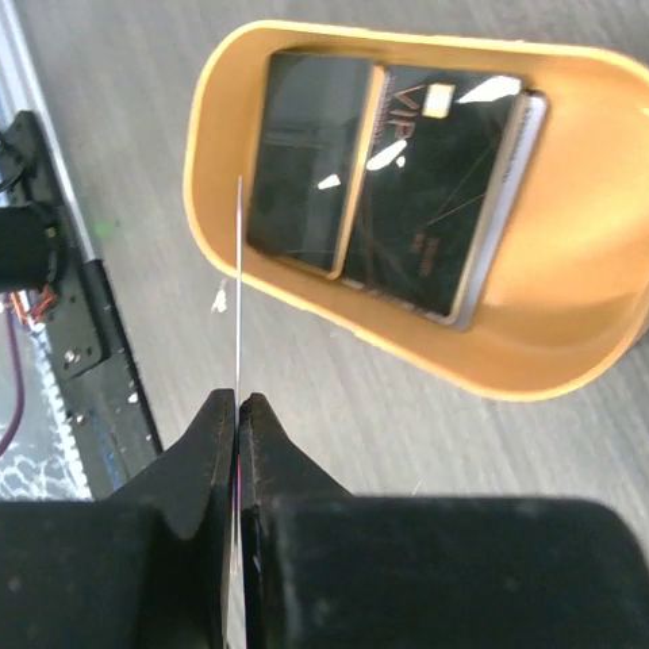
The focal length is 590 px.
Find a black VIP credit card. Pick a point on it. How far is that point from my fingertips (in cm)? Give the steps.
Where the fingertips would meet: pixel (235, 402), depth ≈ 14.9 cm
Black VIP credit card: pixel (450, 111), depth ≈ 20.9 cm
Ahead = object depth − fingertip depth = 20.9 − 14.9 = 6.0 cm
Right of the fingertips ≈ 7.6 cm
Down from the fingertips ≈ -9.7 cm
Total distance = √(ahead² + right² + down²) = √(6.0² + 7.6² + (-9.7)²) = 13.7 cm
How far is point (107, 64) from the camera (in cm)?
37.0
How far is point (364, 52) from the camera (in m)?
0.222
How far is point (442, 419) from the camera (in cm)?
24.6
